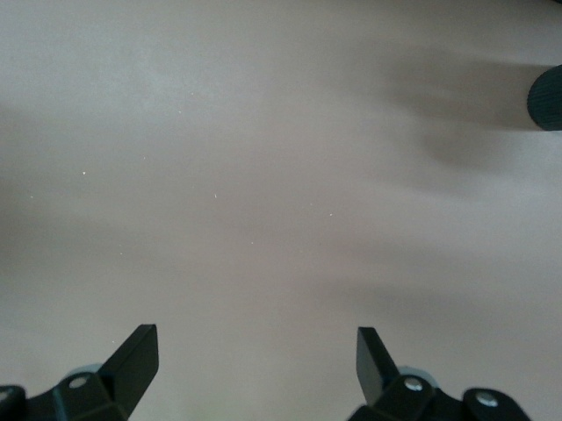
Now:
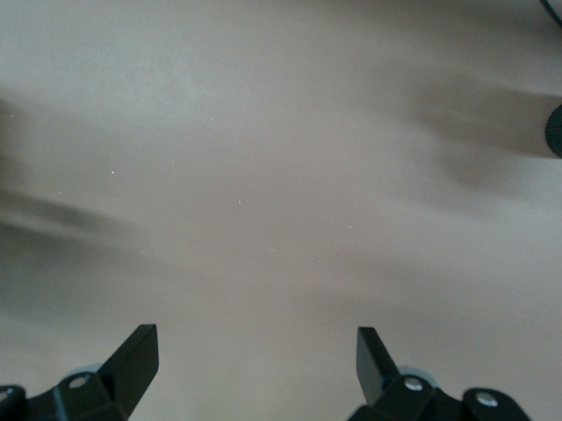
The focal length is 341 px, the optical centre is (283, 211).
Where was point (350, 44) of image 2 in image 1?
[318, 24]
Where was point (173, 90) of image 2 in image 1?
[138, 84]
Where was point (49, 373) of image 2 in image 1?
[35, 381]
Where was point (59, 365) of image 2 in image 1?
[45, 372]
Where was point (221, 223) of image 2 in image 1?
[198, 218]
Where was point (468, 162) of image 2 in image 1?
[449, 140]
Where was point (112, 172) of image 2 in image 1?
[83, 172]
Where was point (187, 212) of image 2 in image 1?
[162, 209]
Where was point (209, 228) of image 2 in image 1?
[186, 224]
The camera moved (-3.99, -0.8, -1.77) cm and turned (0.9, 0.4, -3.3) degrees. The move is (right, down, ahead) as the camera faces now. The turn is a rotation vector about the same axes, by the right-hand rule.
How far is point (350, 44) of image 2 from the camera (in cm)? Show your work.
In image 1: (318, 24)
Lens distortion: small
With the camera's turn undone = (318, 24) rotated by (-0.9, -0.4, 3.3) degrees = (326, 33)
Disparity in x = 326 - 350 = -24 px
Pixels from centre = 326 - 283 = 43 px
Depth = (focal length * move right - pixels from centre * move ahead) / disparity = (341 * (-3.99) - 43 * (-1.77)) / (-24) = (-1360.59 - (-76.11)) / (-24) = -1284.48 / (-24) = 53.5 cm
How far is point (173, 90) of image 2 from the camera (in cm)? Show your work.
In image 1: (138, 84)
Lens distortion: small
With the camera's turn undone = (138, 84) rotated by (-0.9, -0.4, 3.3) degrees = (143, 82)
Disparity in x = 143 - 173 = -30 px
Pixels from centre = 143 - 283 = -140 px
Depth = (focal length * move right - pixels from centre * move ahead) / disparity = (341 * (-3.99) - (-140) * (-1.77)) / (-30) = (-1360.59 - 247.8) / (-30) = -1608.39 / (-30) = 53.6 cm
